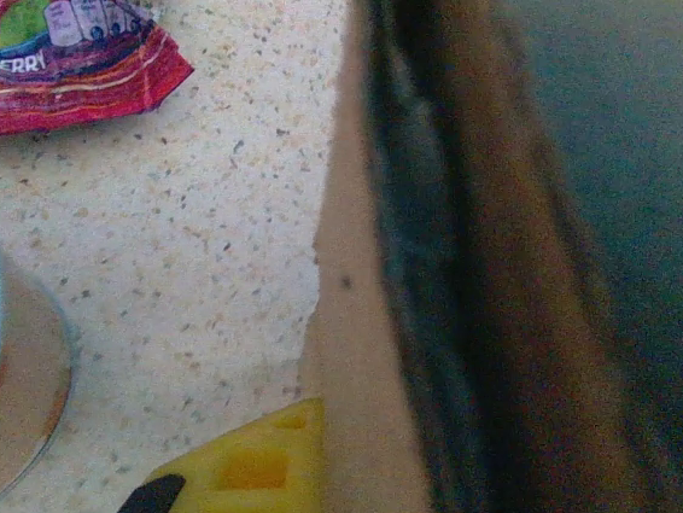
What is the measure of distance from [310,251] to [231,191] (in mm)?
36

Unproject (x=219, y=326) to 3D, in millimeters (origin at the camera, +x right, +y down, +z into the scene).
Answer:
(-39, 22, 149)

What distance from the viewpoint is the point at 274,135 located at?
181mm

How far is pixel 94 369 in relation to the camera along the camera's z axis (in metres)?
0.134

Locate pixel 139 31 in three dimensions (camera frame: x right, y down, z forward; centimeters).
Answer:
(-6.4, -7.1, 14.5)

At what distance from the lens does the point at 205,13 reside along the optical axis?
0.191 meters

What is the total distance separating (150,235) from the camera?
0.152 metres

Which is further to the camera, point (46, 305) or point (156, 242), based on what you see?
point (156, 242)

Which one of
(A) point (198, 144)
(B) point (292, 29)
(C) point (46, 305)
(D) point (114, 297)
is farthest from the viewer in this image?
(B) point (292, 29)

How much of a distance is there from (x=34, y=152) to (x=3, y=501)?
0.338ft

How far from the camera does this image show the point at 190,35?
185 mm

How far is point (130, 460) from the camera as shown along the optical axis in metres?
0.129

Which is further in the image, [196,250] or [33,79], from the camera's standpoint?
[196,250]

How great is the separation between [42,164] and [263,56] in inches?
3.72

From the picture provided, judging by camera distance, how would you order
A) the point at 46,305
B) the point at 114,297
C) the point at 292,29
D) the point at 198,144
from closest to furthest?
the point at 46,305, the point at 114,297, the point at 198,144, the point at 292,29

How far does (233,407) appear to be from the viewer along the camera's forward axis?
14.3 cm

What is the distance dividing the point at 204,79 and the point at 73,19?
5.7 centimetres

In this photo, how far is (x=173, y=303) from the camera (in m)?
0.147

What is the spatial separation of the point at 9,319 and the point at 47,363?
2.9cm

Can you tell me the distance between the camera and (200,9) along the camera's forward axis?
191 mm

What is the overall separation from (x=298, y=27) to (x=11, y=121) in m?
0.123

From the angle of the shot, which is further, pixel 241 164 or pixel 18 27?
pixel 241 164

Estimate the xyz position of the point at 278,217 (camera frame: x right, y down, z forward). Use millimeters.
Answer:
(-23, -14, 169)
